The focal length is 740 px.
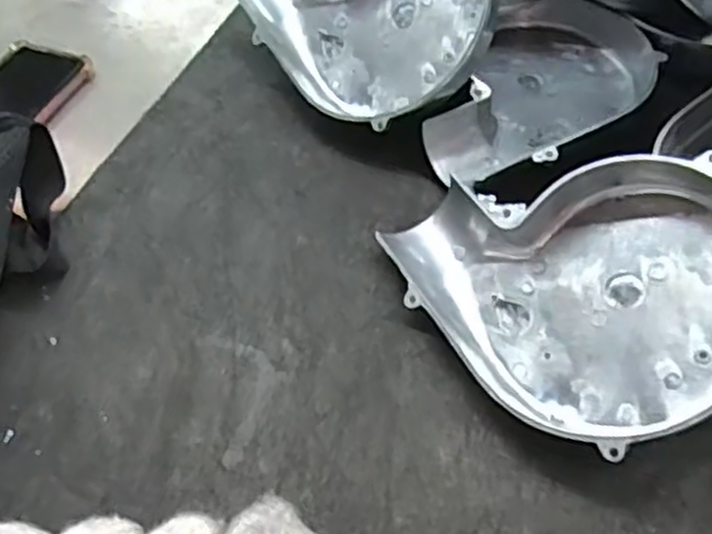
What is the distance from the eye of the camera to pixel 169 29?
620 mm

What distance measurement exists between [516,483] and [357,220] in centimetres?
18.9

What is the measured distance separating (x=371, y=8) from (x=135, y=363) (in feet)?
0.993

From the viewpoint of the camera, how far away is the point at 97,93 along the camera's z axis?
574 mm

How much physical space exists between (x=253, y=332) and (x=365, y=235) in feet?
0.324

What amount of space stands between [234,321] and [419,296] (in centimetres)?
11.0

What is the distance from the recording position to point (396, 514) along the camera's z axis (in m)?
0.372

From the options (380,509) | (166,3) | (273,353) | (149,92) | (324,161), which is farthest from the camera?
(166,3)

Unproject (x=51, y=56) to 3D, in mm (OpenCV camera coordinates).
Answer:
(-247, -171, 577)

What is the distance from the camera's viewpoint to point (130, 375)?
1.367ft

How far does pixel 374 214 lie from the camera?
48.8 centimetres

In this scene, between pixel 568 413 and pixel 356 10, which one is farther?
pixel 356 10

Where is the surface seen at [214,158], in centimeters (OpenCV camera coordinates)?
(-10.2, -7.8, 52.3)

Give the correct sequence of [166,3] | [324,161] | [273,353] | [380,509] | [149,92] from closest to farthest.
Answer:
[380,509]
[273,353]
[324,161]
[149,92]
[166,3]

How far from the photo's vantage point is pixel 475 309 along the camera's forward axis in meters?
0.437

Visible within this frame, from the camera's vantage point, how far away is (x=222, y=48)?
23.67 inches

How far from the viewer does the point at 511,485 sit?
1.254ft

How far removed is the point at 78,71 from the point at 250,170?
19.0cm

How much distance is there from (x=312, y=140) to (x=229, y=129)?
0.063 m

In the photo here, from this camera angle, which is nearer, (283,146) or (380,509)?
(380,509)

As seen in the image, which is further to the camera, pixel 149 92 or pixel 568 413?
pixel 149 92

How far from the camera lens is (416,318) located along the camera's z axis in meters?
0.438

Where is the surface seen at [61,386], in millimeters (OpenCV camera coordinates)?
(-168, 68, 415)
